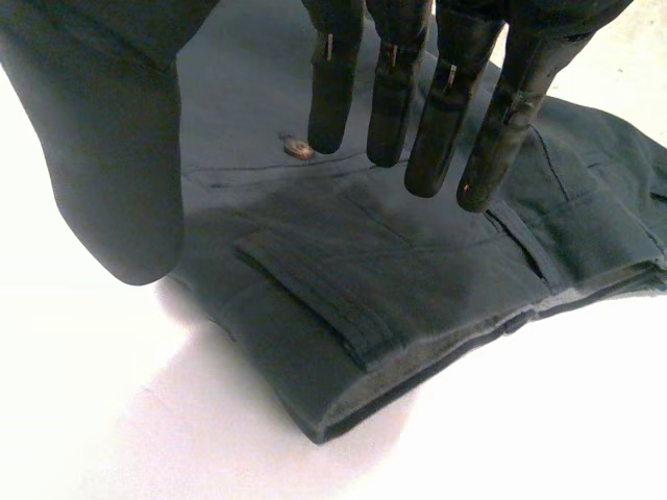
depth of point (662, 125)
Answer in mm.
about 575 millimeters
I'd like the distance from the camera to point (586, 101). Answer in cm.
about 61.1 centimeters
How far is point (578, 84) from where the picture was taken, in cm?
about 60.6 centimeters
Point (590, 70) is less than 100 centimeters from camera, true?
yes
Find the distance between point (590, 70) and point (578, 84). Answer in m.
about 0.023 meters
